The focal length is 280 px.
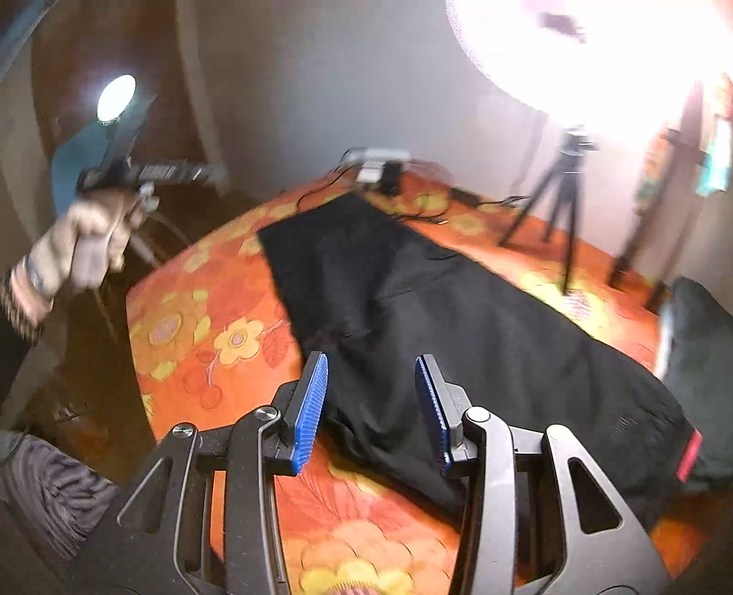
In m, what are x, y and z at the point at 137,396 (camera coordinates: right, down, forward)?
(-0.317, 0.144, 0.270)

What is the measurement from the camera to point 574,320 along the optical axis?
0.887 ft

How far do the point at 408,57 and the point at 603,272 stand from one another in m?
0.496

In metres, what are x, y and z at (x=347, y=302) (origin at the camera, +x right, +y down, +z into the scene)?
(-0.025, 0.013, 0.349)

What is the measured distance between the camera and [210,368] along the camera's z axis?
0.966 ft

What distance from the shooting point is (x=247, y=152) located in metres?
1.082

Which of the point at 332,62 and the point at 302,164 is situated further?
the point at 302,164

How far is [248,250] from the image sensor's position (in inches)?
18.47

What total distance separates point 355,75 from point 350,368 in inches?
23.36

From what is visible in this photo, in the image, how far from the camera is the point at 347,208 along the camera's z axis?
521 millimetres

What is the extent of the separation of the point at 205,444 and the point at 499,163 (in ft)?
1.721

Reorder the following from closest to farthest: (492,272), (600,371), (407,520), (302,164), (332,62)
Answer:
(407,520)
(600,371)
(492,272)
(332,62)
(302,164)

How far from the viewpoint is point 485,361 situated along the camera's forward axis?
0.258 metres

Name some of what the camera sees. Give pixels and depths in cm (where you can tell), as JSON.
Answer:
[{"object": "tripod", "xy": [564, 202], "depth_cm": 27.3}, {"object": "red tag", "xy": [690, 456]}]

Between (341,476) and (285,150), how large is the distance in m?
0.966

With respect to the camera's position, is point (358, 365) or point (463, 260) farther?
point (463, 260)

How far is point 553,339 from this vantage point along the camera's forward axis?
0.833 feet

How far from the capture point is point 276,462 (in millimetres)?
61
